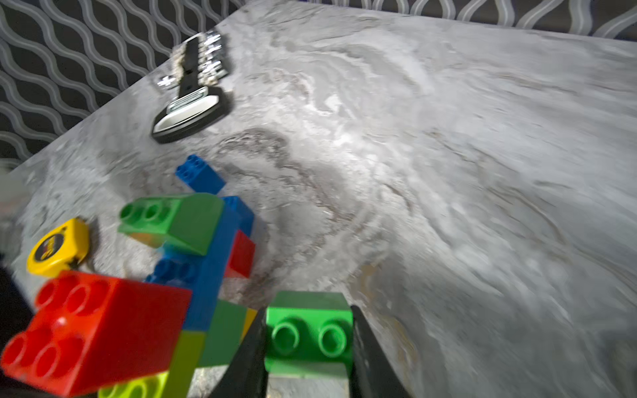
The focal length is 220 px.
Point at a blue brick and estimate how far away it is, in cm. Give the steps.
Pixel: (195, 173)
Edge pixels: (190, 187), (210, 167)
Size in pixels = sqrt((210 - 190)^2 + (187 - 167)^2) = 28 px
Real size: about 3.0 cm
Depth = focal length * real size / size in pixels = 220 * 3.0 / 28 = 23.6 cm
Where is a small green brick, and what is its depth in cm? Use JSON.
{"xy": [176, 220], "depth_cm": 10.3}
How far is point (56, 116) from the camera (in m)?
0.492
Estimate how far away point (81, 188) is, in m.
0.352
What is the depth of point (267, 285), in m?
0.205
